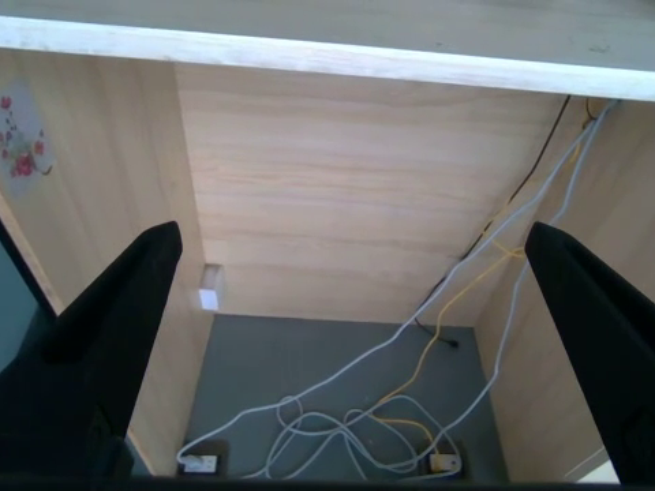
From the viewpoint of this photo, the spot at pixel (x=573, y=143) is 88.9 centimetres away.
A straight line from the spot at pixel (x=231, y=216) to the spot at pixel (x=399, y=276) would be 46.6 centimetres long.
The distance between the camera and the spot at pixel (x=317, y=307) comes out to 130.5 centimetres.
